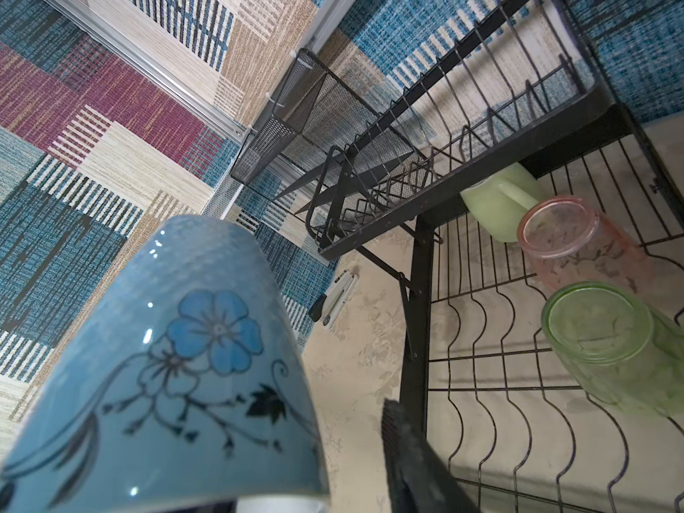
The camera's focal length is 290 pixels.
fingertip plane to the pink tumbler at pixel 576,246 (centimetres)	17
the pale green mug distance (gripper tips) (centimetres)	37
the pink tumbler at pixel 576,246 horizontal side vs hand	right
tool tip to the green tumbler at pixel 627,353 along axis (centimetres)	9
side shift to align with the green tumbler at pixel 627,353 (centimetres)	right by 22
